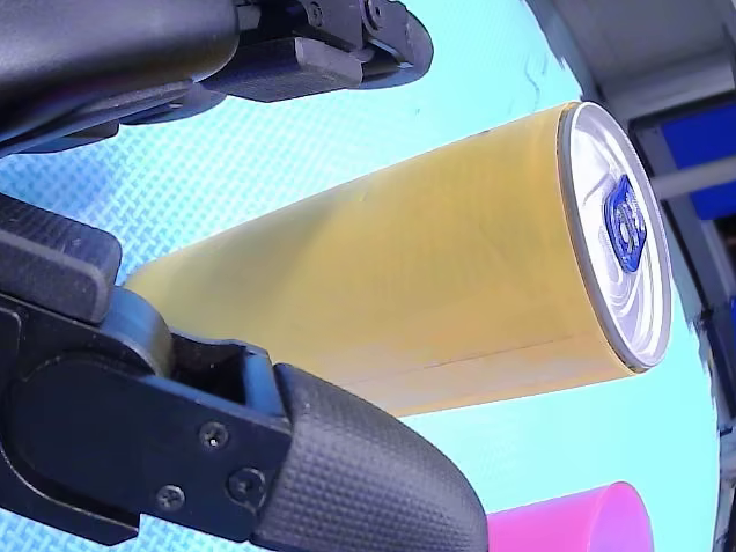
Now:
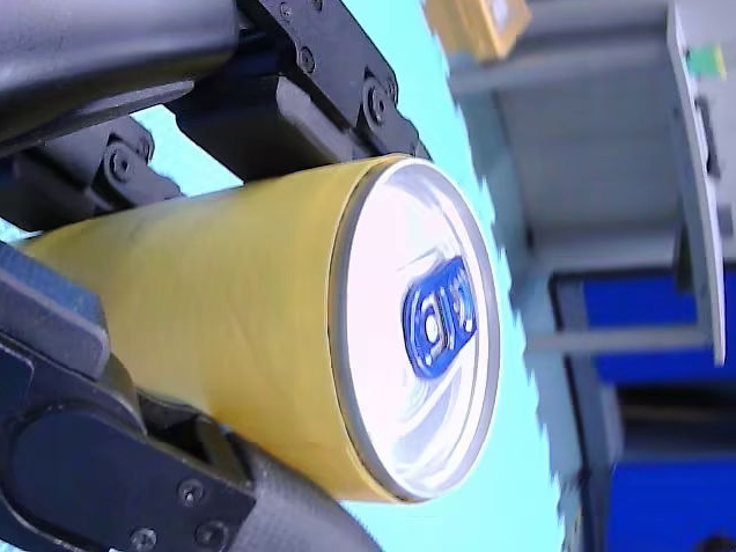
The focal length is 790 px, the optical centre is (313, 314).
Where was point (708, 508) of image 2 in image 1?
out of view
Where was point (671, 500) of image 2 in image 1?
out of view
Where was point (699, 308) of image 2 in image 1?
out of view
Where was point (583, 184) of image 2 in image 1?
[635, 34]
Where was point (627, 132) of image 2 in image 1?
out of view
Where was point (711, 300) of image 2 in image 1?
out of view
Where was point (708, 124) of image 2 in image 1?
out of view
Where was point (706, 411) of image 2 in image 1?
out of view
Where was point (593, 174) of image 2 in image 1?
[641, 23]
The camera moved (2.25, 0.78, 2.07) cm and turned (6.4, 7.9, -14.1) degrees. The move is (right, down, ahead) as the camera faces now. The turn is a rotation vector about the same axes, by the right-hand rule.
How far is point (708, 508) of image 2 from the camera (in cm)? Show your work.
In image 1: out of view, so can't triangulate
Estimated depth ≈ 291.3 cm
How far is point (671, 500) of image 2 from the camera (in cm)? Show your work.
In image 1: out of view, so can't triangulate
Estimated depth ≈ 298.9 cm
